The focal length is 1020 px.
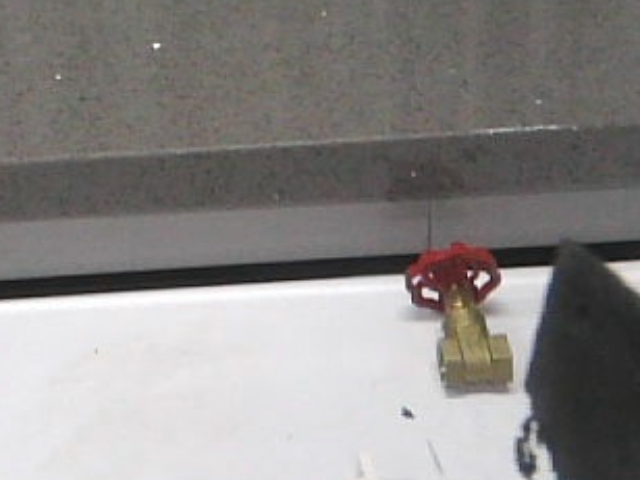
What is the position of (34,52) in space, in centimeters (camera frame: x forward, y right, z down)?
(68.3, -19.8, -12.8)

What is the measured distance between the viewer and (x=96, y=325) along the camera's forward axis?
58.9 centimetres

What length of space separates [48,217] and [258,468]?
192mm

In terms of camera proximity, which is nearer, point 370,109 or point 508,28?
point 370,109

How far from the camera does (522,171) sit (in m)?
0.59

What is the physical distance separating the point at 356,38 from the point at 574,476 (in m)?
0.59

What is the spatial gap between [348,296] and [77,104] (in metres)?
0.20

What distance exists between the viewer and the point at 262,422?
526 mm

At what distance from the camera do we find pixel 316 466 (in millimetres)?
503

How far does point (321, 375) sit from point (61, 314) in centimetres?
15.9

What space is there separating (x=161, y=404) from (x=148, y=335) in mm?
54

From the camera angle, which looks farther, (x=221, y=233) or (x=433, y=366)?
(x=221, y=233)

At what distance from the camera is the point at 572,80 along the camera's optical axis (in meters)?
0.62

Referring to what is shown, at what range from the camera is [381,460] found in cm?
50.6

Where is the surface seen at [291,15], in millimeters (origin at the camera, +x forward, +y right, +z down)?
(720, -19, -160)

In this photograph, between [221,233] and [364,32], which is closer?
[221,233]

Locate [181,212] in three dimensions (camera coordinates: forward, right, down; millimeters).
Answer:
(591, -80, -15)

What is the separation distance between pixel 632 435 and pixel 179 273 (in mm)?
535

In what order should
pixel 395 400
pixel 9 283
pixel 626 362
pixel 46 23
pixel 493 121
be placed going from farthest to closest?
1. pixel 46 23
2. pixel 9 283
3. pixel 493 121
4. pixel 395 400
5. pixel 626 362

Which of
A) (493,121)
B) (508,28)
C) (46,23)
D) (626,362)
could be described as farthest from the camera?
(46,23)

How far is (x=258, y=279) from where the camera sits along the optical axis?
0.62 metres

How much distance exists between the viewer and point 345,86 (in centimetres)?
62.2

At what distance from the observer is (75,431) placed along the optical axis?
52.2cm
